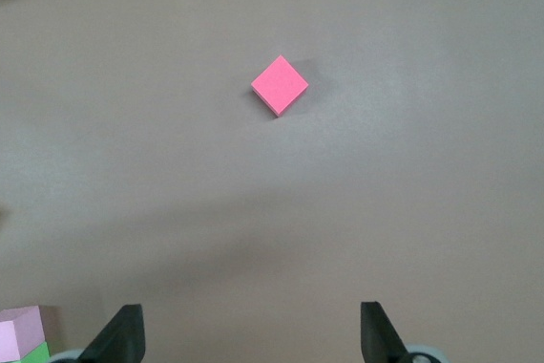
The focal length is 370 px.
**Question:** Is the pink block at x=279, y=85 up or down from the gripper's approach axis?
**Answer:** It's up in the gripper's frame.

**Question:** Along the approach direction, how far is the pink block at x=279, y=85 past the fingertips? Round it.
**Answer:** Estimated 38 centimeters.

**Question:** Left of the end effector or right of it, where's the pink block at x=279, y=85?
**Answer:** Going by the photo, right.

